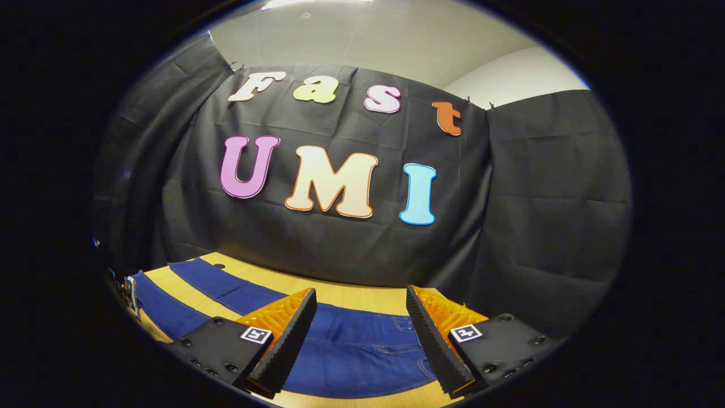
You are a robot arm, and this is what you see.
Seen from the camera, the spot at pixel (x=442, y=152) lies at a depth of 0.766 meters.
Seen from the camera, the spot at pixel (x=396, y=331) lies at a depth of 0.414 meters.
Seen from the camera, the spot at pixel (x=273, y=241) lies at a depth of 0.657 meters.
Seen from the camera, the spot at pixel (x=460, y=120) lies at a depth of 0.806 meters.
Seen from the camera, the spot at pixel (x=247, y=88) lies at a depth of 0.563 meters.
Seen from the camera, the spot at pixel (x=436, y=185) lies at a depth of 0.755 meters.
